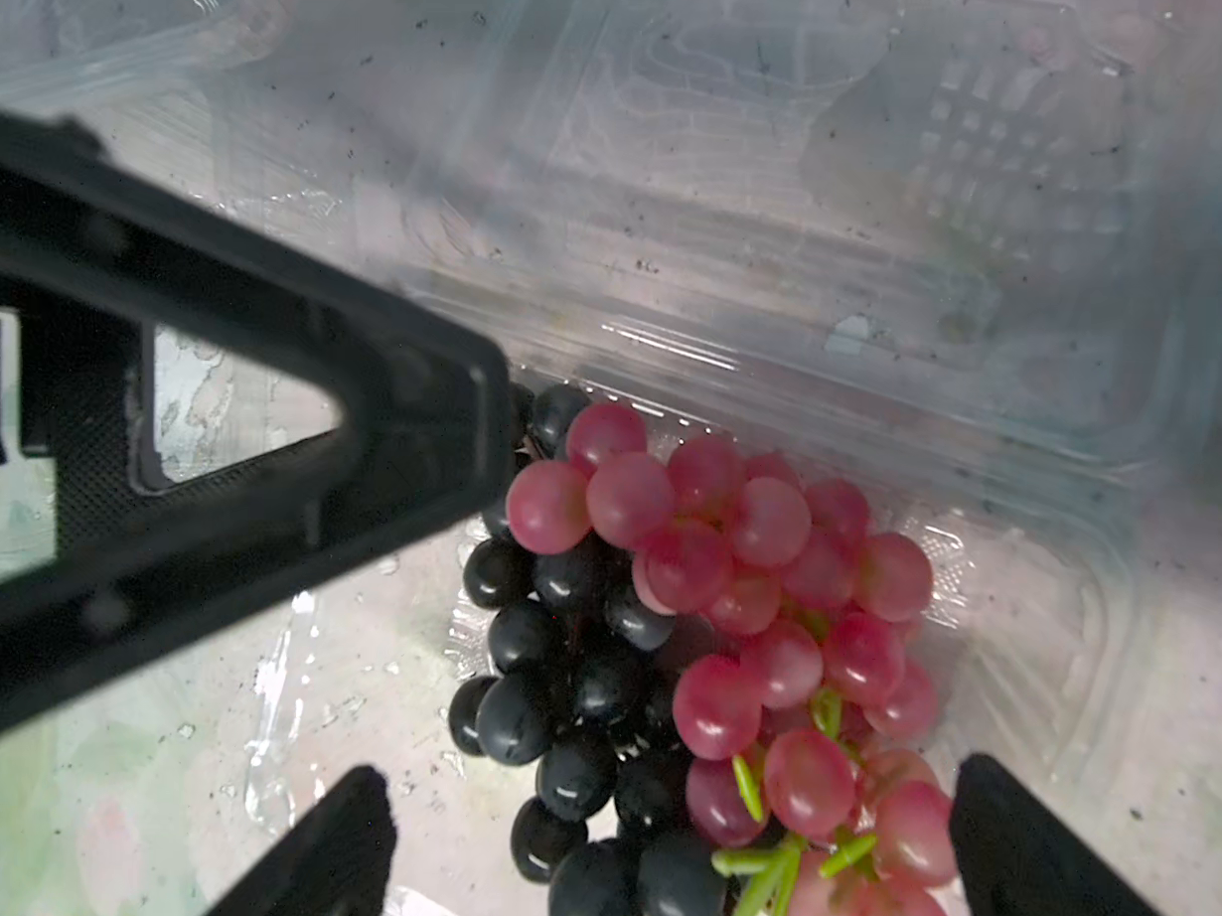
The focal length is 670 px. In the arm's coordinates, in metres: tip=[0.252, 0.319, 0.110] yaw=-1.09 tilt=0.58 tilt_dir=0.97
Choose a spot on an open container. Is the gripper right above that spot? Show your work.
Open container: pixel (1083, 595)
Going straight down, the gripper lands at: (716, 670)
Error right in the image ≈ 0.082 m
Error up in the image ≈ 0.009 m
Image right, in the arm's axes = (cos(yaw), sin(yaw)) = (cos(-1.09), sin(-1.09)) = (0.462, -0.887)
Image up, in the arm's axes = (-sin(yaw), cos(yaw)) = (0.887, 0.462)
Move = error right × image right + error up × image up = 0.082 × (0.462, -0.887) + 0.009 × (0.887, 0.462) = (0.046, -0.069) m
New position = tip + move = (0.252, 0.319) + (0.046, -0.069) = (0.298, 0.250) m
Distance to move = √(0.046² + (-0.069)²) = 0.083 m
Lined up (within 0.02 m)? 0.083 ≥ 0.02, so no
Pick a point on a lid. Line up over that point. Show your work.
Lid: pixel (826, 100)
Going straight down, the gripper lands at: (716, 670)
Error right in the image ≈ 0.021 m
Error up in the image ≈ 0.131 m
Image right, in the arm's axes = (cos(yaw), sin(yaw)) = (cos(-1.09), sin(-1.09)) = (0.462, -0.887)
Image up, in the arm's axes = (-sin(yaw), cos(yaw)) = (0.887, 0.462)
Move = error right × image right + error up × image up = 0.021 × (0.462, -0.887) + 0.131 × (0.887, 0.462) = (0.126, 0.042) m
New position = tip + move = (0.252, 0.319) + (0.126, 0.042) = (0.378, 0.361) m
Distance to move = √(0.126² + 0.042²) = 0.133 m
Lined up before moving (within 0.02 m)? 0.133 ≥ 0.02, so no
